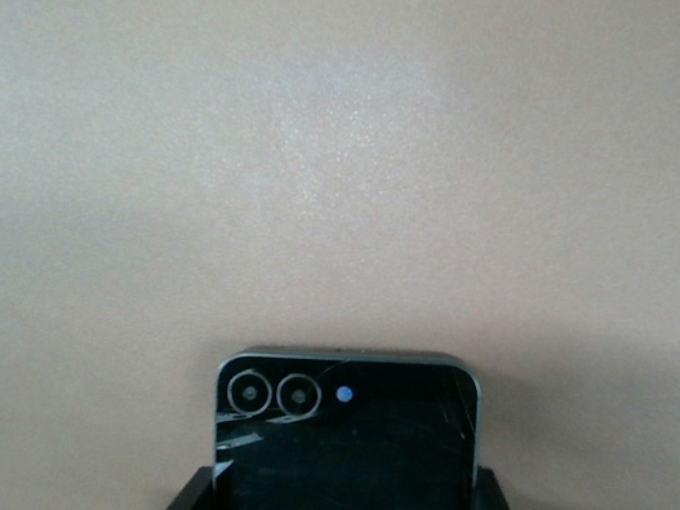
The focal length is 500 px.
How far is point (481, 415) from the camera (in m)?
0.150
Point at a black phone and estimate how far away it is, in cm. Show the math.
Position in the image: (346, 469)
Edges: (214, 480), (473, 487)
Apparent size = sqrt((473 - 214)^2 + (487 - 480)^2) = 259 px
Actual size: about 7.3 cm
Distance = focal length * actual size / apparent size = 500 * 7.3 / 259 = 14.1 cm
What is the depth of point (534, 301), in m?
0.147
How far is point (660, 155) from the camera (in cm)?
14.1
